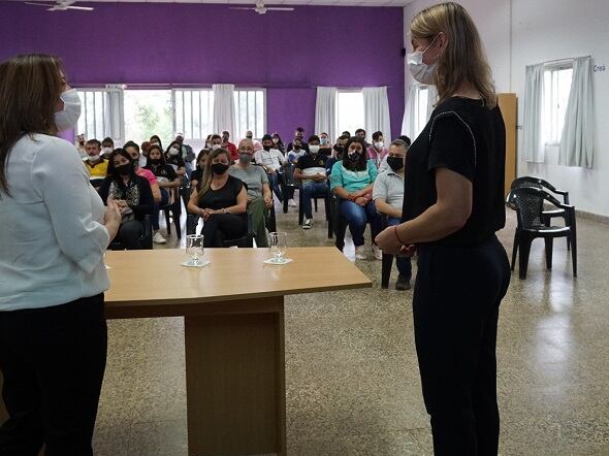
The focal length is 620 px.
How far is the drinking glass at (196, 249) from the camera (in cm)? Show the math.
Edges: (197, 234), (195, 267)
Actual size ≈ 14.2 cm
Size in the image = √((197 − 195)² + (267 − 234)²) = 33 px
Distance from the camera = focal length × actual size ÷ size in the image = 620 × 14.2 ÷ 33 = 266.8 cm
